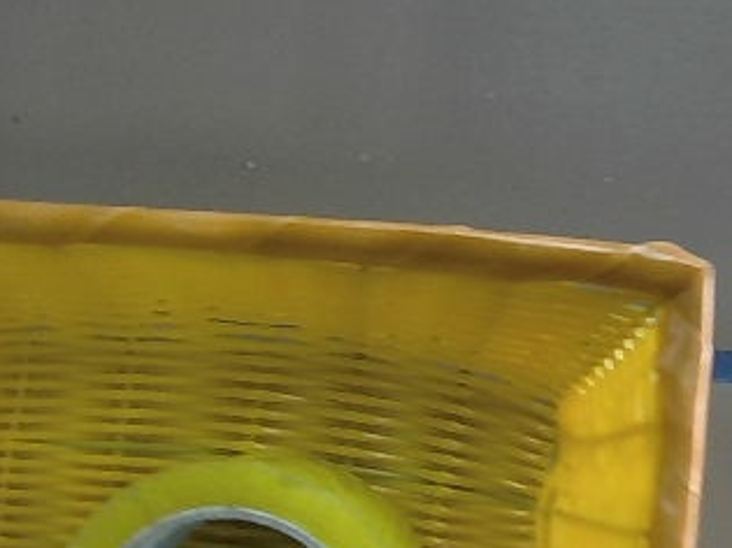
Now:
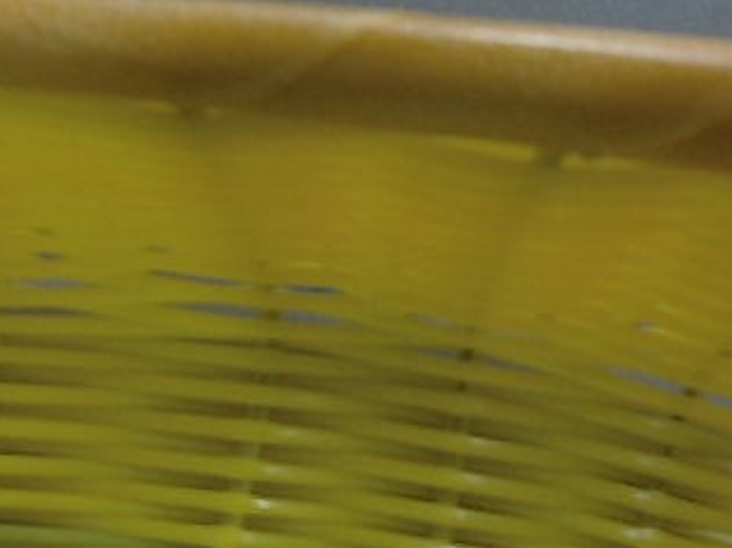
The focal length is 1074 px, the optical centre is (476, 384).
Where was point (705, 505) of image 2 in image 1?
[477, 427]
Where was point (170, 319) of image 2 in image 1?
[219, 341]
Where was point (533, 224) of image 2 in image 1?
[368, 293]
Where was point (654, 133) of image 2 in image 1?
[399, 258]
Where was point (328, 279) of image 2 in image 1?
[291, 320]
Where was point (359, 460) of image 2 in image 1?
[309, 408]
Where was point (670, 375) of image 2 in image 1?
[455, 363]
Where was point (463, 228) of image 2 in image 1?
[341, 296]
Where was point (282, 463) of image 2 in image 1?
[272, 410]
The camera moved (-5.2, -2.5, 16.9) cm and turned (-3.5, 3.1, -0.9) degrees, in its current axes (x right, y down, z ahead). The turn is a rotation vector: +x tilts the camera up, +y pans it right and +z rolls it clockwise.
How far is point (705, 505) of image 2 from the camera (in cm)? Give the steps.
In image 1: (477, 427)
Lens distortion: small
Without the rotation = (477, 427) rotated by (3.5, -3.1, 0.9) degrees = (419, 361)
Shift in x = 419 − 705 = -286 px
Pixels from centre = 419 − 476 = -57 px
Depth = (focal length × move right − pixels from centre × move ahead) / shift = (1074 × (-5.2) − (-57) × 16.9) / (-286) = (-5584.8 − (-963.3)) / (-286) = -4621.5 / (-286) = 16.2 cm
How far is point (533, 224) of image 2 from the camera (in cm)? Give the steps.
In image 1: (368, 293)
Lens distortion: small
Without the rotation = (368, 293) rotated by (3.5, -3.1, 0.9) degrees = (310, 223)
Shift in x = 310 − 533 = -223 px
Pixels from centre = 310 − 476 = -166 px
Depth = (focal length × move right − pixels from centre × move ahead) / shift = (1074 × (-5.2) − (-166) × 16.9) / (-223) = (-5584.8 − (-2805.4)) / (-223) = -2779.4 / (-223) = 12.5 cm
